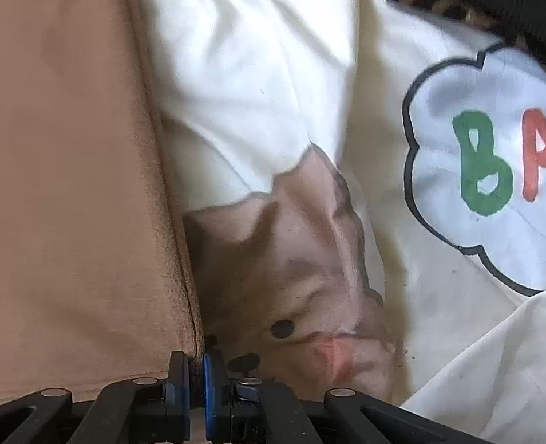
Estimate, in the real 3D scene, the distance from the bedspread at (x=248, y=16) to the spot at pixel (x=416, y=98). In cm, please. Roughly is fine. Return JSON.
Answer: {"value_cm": 10}
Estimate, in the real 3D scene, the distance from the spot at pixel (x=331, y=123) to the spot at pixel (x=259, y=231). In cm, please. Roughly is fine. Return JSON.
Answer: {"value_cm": 6}
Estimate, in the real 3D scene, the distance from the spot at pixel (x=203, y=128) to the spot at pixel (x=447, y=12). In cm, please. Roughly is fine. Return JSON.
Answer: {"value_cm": 14}
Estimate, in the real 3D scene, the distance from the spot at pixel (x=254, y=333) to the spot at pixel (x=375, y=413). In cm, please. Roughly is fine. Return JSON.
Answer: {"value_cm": 12}
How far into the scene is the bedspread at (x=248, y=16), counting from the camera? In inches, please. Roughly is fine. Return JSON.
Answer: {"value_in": 9}
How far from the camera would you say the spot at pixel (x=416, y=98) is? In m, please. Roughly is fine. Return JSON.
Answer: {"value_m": 0.20}
